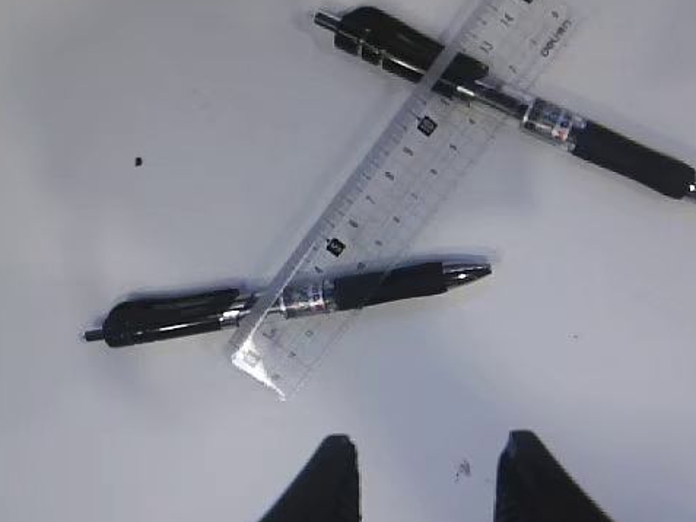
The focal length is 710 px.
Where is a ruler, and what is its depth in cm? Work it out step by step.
Position in the image: (515, 29)
Edges: (364, 158), (436, 211)
Apparent size = sqrt((436 - 364)**2 + (211 - 158)**2) = 89 px
Actual size ~ 2.9 cm
Depth = focal length * actual size / apparent size = 710 * 2.9 / 89 = 23.1 cm
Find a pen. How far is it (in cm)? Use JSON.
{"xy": [369, 34], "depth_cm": 22.7}
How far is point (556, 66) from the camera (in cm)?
23.2
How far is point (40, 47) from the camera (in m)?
0.246
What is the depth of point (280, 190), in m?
0.248
